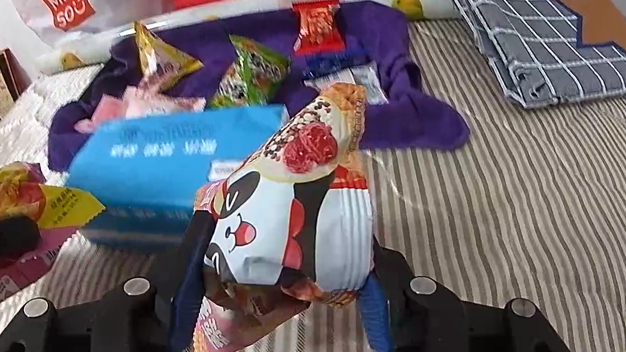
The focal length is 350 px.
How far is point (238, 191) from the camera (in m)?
0.101
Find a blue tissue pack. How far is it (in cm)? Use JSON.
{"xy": [146, 167], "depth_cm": 20.3}
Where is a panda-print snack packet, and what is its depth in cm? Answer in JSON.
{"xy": [291, 239], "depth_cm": 9.0}
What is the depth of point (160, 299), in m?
0.074
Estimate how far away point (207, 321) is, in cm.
11.2
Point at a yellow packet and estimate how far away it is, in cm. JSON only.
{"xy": [165, 65], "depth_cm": 36.8}
